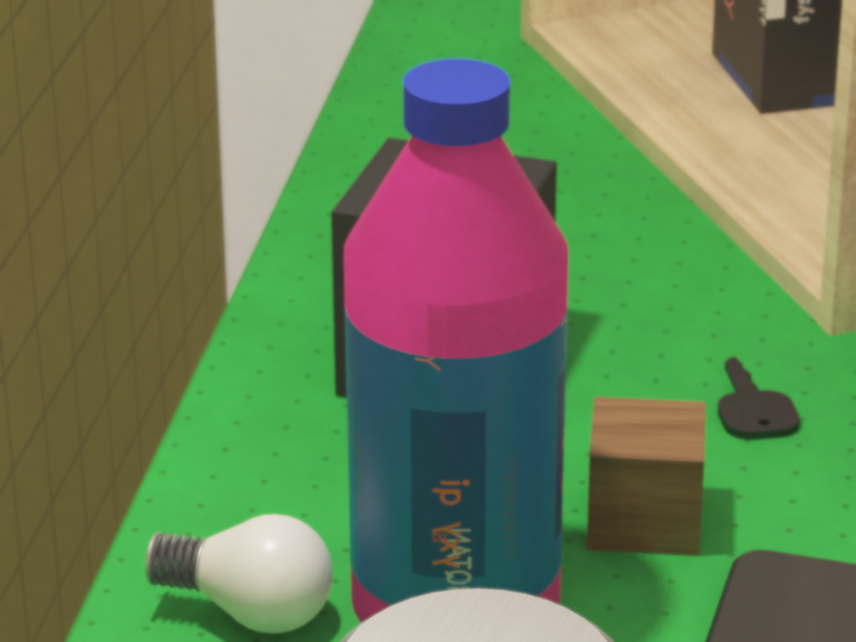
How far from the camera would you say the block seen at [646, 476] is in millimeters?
888
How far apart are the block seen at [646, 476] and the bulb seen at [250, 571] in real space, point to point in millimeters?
131
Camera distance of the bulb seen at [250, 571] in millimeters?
845
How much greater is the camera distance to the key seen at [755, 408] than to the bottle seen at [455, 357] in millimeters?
170
